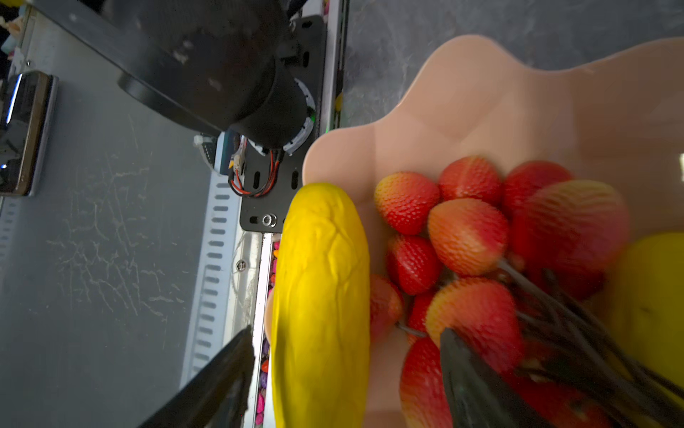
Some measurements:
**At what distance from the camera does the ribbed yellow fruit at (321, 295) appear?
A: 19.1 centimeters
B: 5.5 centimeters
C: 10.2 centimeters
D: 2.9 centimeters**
C

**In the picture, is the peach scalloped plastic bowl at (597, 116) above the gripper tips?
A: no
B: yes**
B

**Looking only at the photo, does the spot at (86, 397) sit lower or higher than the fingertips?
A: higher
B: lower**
B

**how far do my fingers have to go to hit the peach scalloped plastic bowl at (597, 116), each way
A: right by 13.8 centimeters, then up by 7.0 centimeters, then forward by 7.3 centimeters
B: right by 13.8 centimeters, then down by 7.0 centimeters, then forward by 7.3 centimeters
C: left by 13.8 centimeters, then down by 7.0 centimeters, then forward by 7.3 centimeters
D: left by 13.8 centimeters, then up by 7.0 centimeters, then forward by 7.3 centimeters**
A

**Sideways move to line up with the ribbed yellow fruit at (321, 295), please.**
Left by 0.9 centimeters.

